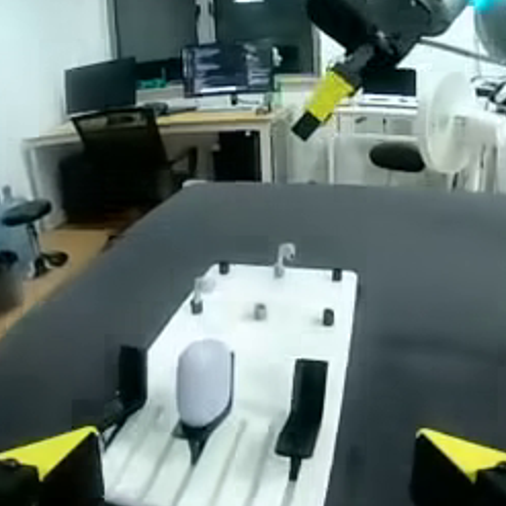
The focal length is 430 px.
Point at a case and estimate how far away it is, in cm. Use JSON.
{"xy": [205, 375], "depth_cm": 24.2}
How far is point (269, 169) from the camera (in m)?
2.316
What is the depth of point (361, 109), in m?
2.110
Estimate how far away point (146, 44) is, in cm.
292.9
